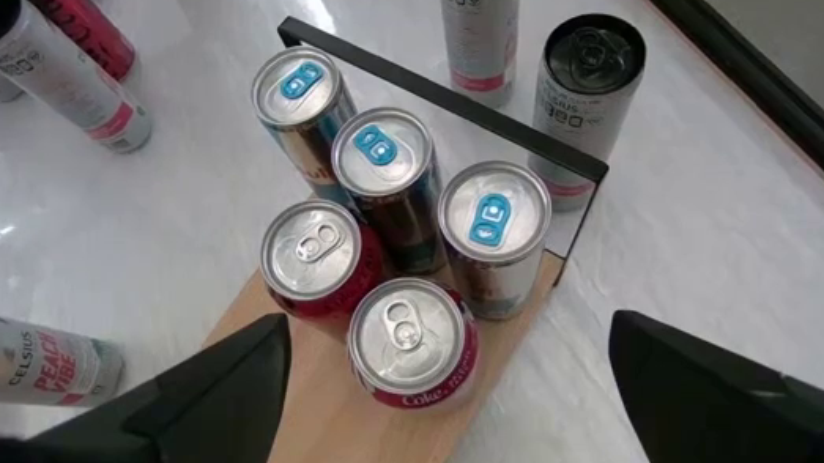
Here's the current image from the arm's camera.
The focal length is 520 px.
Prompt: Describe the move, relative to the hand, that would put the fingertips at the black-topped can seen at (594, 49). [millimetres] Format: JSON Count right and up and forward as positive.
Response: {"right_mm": 97, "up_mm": 65, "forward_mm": 214}

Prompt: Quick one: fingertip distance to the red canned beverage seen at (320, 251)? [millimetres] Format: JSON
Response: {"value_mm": 159}

